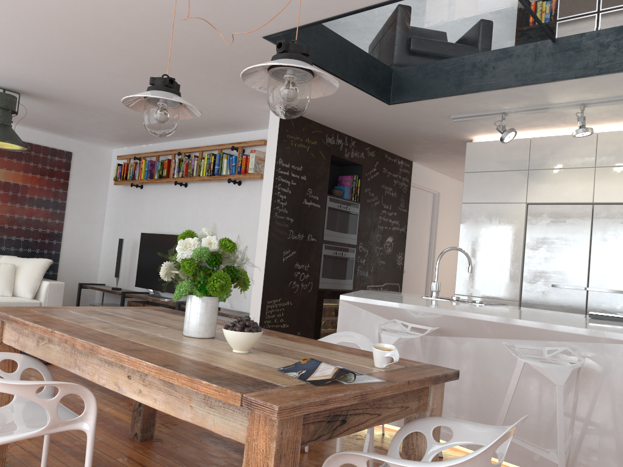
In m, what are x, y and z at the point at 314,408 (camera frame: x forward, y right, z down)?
(1.36, 0.01, 0.44)

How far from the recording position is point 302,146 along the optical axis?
5306 millimetres

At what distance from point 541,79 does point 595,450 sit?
2439mm

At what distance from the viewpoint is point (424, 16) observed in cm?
364

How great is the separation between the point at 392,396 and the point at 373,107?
3.48 metres

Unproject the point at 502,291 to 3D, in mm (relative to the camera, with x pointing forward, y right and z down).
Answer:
(5057, 1788, 545)

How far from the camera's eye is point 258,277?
502 centimetres

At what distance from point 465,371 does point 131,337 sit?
212 centimetres

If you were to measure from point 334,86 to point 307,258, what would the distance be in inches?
137

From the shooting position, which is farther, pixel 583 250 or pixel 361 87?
pixel 583 250

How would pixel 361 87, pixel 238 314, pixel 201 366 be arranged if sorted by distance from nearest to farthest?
pixel 201 366
pixel 361 87
pixel 238 314

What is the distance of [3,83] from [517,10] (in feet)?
14.9

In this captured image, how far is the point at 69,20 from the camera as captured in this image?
3534 millimetres

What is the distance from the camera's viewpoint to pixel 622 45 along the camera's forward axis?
138 inches

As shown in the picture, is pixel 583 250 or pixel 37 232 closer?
pixel 583 250

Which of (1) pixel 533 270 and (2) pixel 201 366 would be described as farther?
(1) pixel 533 270

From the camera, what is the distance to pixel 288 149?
16.9 feet

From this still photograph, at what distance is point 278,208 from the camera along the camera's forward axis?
508 centimetres

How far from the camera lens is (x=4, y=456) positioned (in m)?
2.46

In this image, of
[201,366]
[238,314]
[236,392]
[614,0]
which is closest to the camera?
[236,392]

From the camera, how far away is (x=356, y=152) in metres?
5.98

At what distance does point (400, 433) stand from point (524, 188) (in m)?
3.72

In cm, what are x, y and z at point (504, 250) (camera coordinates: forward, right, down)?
(508, 182, 16)
